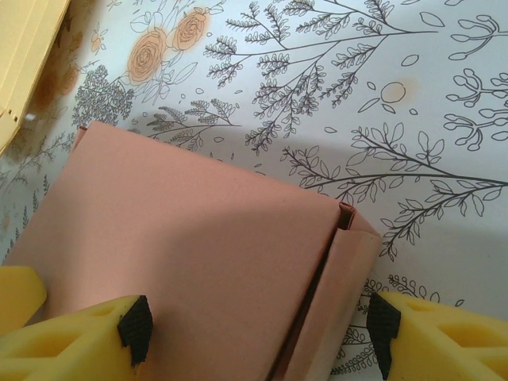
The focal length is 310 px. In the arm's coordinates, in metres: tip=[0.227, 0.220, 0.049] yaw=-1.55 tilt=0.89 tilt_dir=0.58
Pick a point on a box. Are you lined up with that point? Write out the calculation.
Box: at (190, 230)
Going straight down, the gripper lands at: (260, 308)
Error right in the image ≈ -0.020 m
Error up in the image ≈ 0.024 m
Image right, in the arm's axes = (cos(yaw), sin(yaw)) = (cos(-1.55), sin(-1.55)) = (0.021, -1.000)
Image up, in the arm's axes = (-sin(yaw), cos(yaw)) = (1.000, 0.021)
Move = error right * image right + error up * image up = -0.020 * (0.021, -1.000) + 0.024 * (1.000, 0.021) = (0.024, 0.021) m
Goal = tip + move = (0.227, 0.220) + (0.024, 0.021) = (0.251, 0.241) m
Distance to move = sqrt(0.024^2 + 0.021^2) = 0.032 m
Lined up (within 0.02 m)? 0.032 >= 0.02, so no
